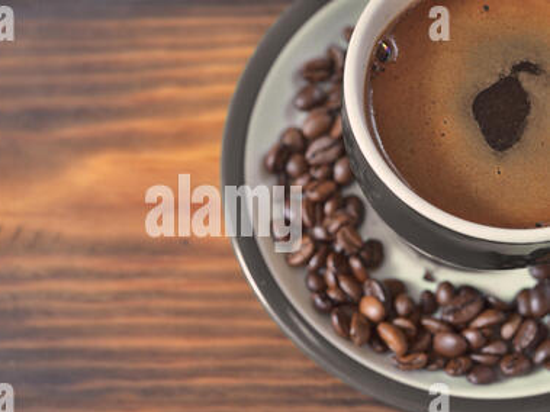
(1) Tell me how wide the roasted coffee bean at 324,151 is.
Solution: 7 millimetres.
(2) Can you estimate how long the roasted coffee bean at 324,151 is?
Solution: 12 millimetres.
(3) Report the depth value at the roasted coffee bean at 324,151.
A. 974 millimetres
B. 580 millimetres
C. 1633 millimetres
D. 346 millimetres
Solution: D
